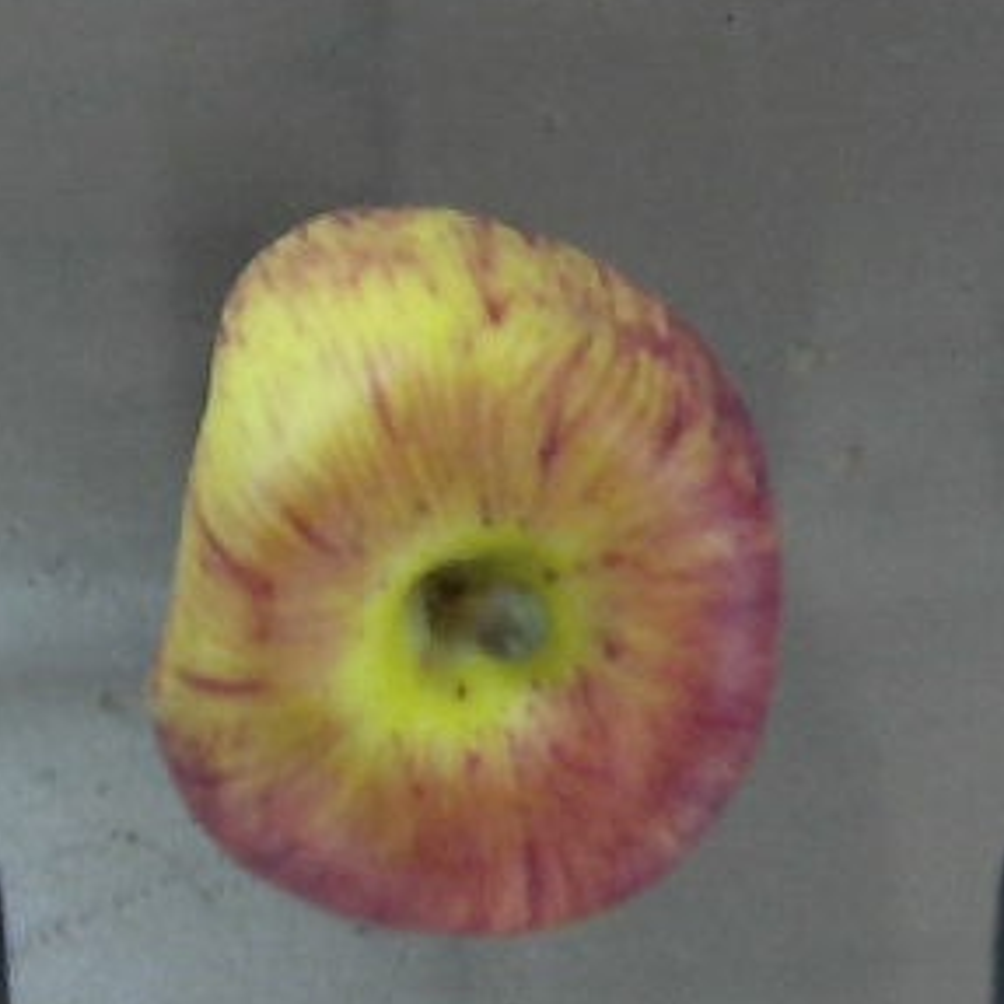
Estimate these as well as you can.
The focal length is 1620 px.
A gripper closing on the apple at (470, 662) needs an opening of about 0.05 m.
